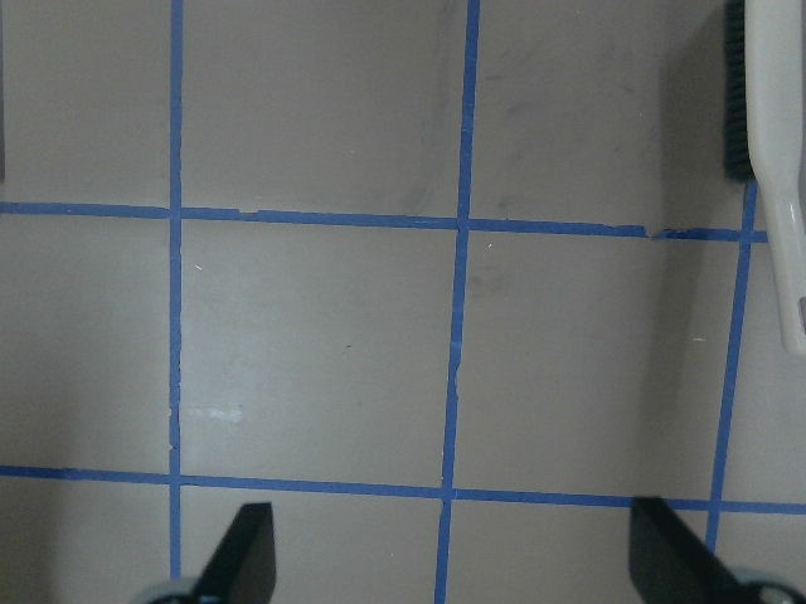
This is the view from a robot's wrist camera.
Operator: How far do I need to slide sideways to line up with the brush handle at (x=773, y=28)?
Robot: 253 mm right.
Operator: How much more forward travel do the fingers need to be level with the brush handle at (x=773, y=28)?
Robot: Approx. 278 mm.
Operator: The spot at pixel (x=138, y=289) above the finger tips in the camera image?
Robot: Yes.
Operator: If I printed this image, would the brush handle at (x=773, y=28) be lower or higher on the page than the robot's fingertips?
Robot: Higher.
